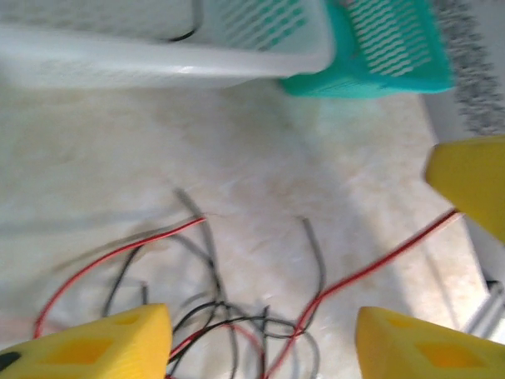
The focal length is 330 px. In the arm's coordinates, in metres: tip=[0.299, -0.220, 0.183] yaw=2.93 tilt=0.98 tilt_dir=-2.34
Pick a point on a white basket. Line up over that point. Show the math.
White basket: at (58, 43)
Where the gripper would land: (108, 315)
Error right in the picture ≈ -0.063 m
Error up in the picture ≈ 0.112 m
Picture right, in the arm's axes = (cos(yaw), sin(yaw)) = (cos(2.93), sin(2.93)) = (-0.978, 0.210)
Picture up, in the arm's axes = (-sin(yaw), cos(yaw)) = (-0.210, -0.978)
Move = error right · picture right + error up · picture up = -0.063 · (-0.978, 0.210) + 0.112 · (-0.210, -0.978) = (0.038, -0.123) m
New position = tip + move = (0.299, -0.220) + (0.038, -0.123) = (0.337, -0.343) m
Length of the move = √(0.038² + (-0.123)²) = 0.129 m
Lined up already (within 0.02 m)? 0.129 ≥ 0.02, so no
